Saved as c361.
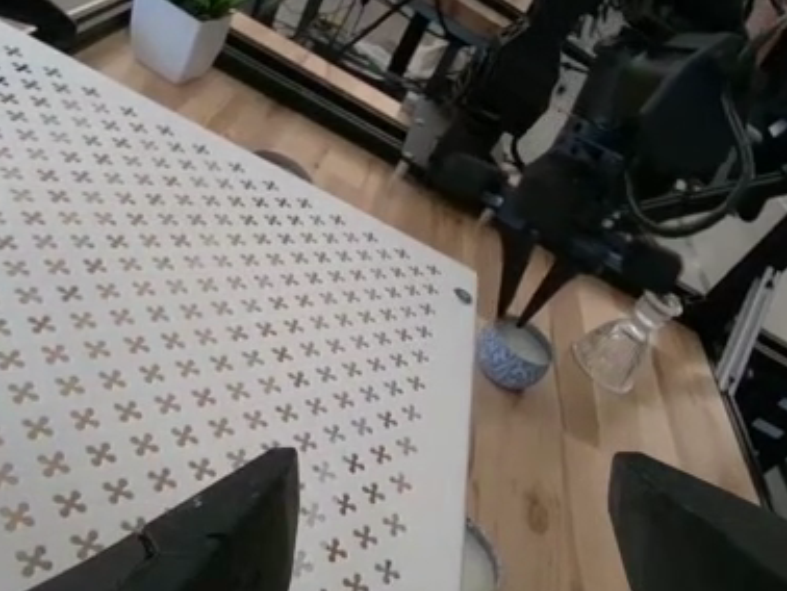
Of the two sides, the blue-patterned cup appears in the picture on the right.
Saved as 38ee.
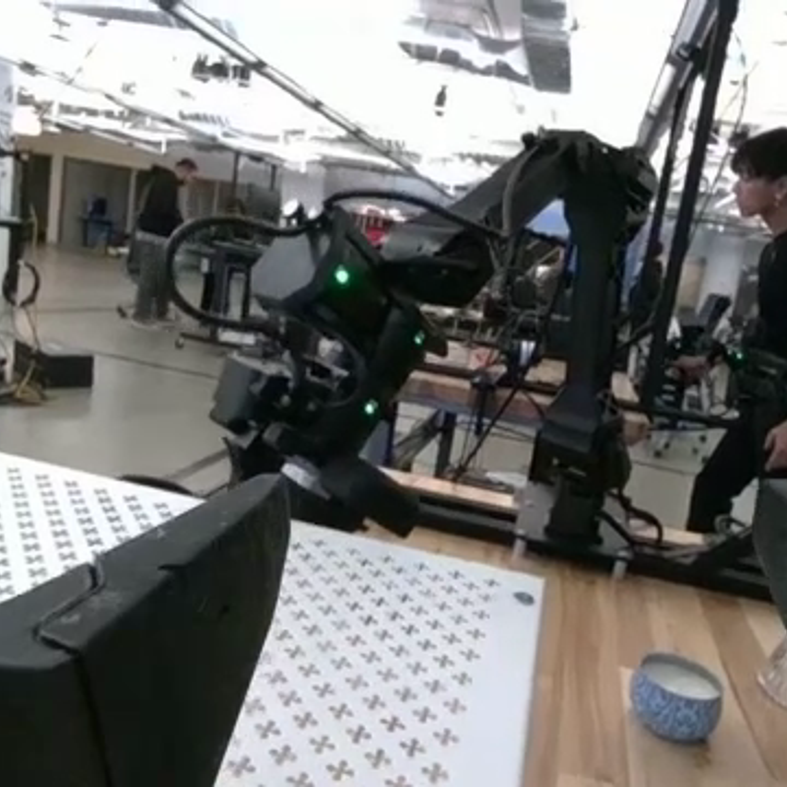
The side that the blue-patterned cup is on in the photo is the right.
